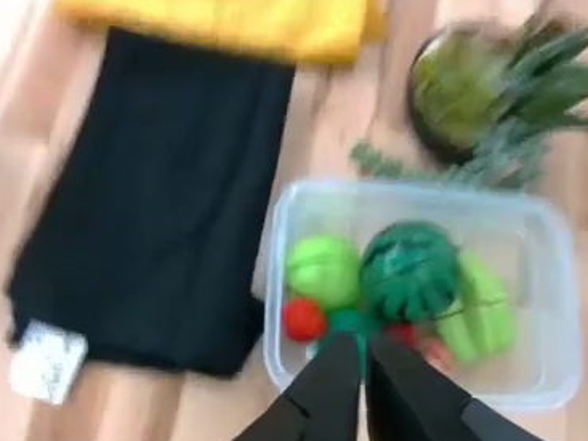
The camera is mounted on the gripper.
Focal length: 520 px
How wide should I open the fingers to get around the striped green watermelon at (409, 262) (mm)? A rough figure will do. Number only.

56

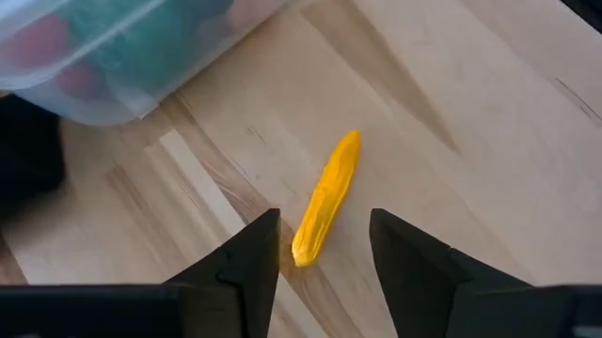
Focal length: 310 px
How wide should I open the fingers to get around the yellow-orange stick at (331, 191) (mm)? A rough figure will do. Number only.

13

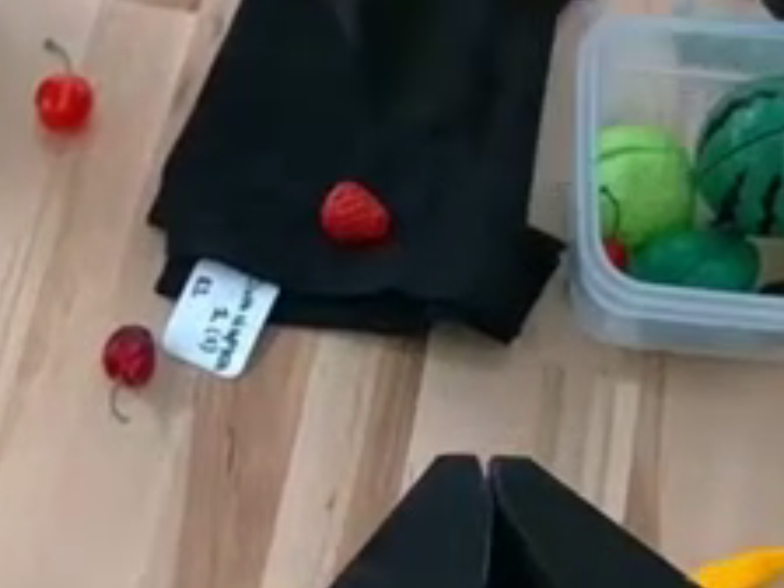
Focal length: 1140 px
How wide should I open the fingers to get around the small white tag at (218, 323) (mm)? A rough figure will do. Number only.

36

